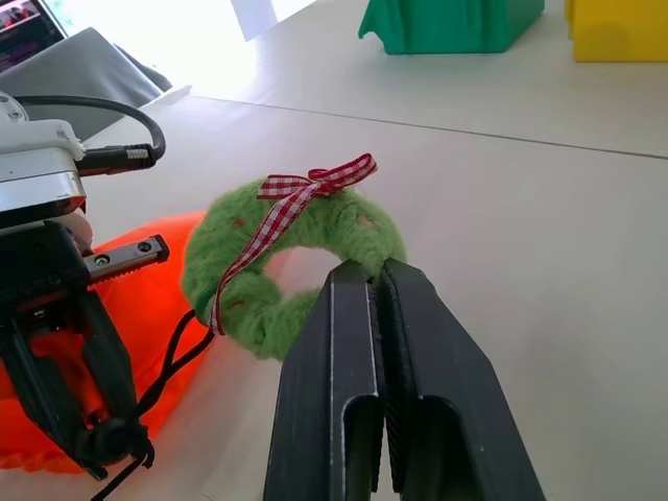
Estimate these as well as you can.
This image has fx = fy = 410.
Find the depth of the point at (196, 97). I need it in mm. The point at (196, 97) sits about 616 millimetres away.
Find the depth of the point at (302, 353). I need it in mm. The point at (302, 353) sits about 66 millimetres away.
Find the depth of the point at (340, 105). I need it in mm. The point at (340, 105) sits about 420 millimetres away.
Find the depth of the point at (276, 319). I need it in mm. The point at (276, 319) sits about 105 millimetres away.
